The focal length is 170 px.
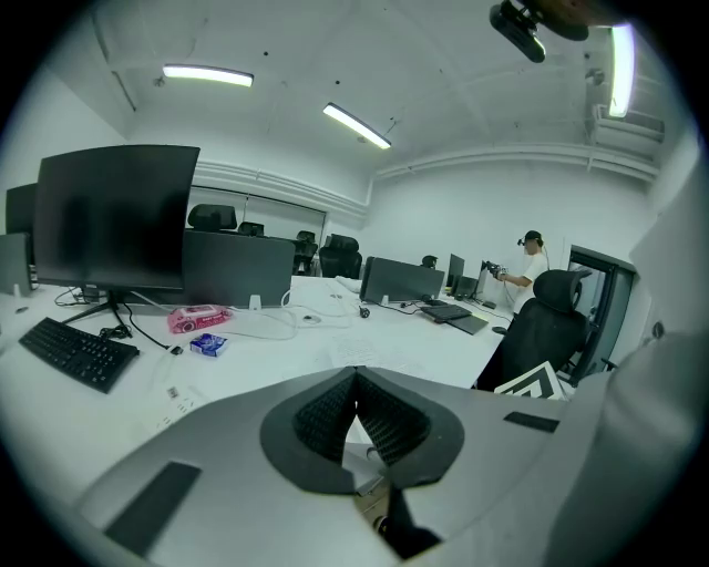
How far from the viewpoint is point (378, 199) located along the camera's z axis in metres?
3.684

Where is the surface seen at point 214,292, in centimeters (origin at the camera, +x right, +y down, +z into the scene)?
(-45.4, 2.3, 45.5)

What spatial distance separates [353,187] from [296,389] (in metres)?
4.027

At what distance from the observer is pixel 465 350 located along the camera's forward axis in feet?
1.762

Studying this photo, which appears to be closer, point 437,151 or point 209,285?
point 209,285

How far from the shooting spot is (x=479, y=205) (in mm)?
2044

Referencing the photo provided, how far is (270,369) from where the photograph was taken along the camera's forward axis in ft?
1.009

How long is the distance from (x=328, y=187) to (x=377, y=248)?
1667 millimetres

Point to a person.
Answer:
(530, 266)

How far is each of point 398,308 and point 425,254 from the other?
2.215 metres

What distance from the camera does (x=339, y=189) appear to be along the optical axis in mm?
3256

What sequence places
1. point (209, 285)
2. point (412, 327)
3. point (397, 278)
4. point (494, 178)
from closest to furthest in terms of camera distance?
point (209, 285) → point (412, 327) → point (397, 278) → point (494, 178)

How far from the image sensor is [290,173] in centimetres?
263.1

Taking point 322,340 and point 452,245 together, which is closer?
point 322,340

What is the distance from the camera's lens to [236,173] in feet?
6.999

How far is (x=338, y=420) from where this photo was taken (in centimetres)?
7.6

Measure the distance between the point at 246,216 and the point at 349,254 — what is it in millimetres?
2610

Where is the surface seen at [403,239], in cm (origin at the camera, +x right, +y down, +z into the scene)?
(98.6, -90.2, 312.5)
